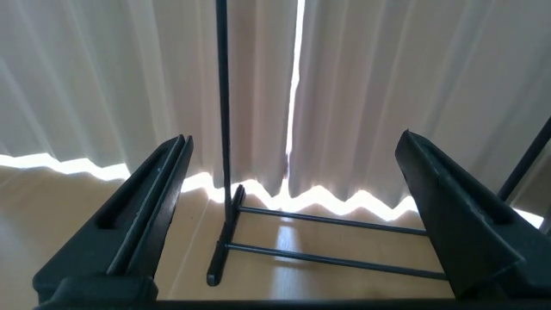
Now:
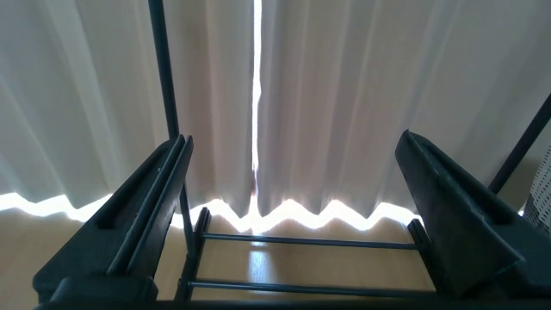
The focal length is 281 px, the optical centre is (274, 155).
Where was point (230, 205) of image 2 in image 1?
[263, 185]
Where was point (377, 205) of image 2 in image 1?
[403, 198]
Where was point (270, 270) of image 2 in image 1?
[297, 243]
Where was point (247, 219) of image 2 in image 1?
[278, 198]
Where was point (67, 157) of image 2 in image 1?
[131, 130]
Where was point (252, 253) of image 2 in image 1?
[281, 227]
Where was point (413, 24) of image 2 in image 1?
[443, 24]
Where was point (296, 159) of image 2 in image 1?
[327, 146]
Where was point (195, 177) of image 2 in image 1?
[236, 156]
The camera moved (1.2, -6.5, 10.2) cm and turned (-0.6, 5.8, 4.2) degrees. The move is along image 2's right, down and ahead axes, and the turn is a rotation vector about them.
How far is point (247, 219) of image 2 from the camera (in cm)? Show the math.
In image 1: (278, 198)
Lens distortion: small
Corrected for the turn = (278, 198) rotated by (0.6, -5.8, -4.2) degrees = (253, 196)
Disparity in y = 196 - 219 = -23 px
Pixels from centre = 196 - 155 = 41 px
Depth = (focal length * move down - pixels from centre * move ahead) / disparity = (281 * (-6.5) - 41 * 10.2) / (-23) = (-1826.5 - 418.2) / (-23) = -2244.7 / (-23) = 97.6 cm
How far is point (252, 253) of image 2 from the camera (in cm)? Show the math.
In image 1: (281, 227)
Lens distortion: small
Corrected for the turn = (281, 227) rotated by (0.6, -5.8, -4.2) degrees = (258, 224)
Disparity in y = 224 - 253 = -29 px
Pixels from centre = 224 - 155 = 69 px
Depth = (focal length * move down - pixels from centre * move ahead) / disparity = (281 * (-6.5) - 69 * 10.2) / (-29) = (-1826.5 - 703.8) / (-29) = -2530.3 / (-29) = 87.3 cm
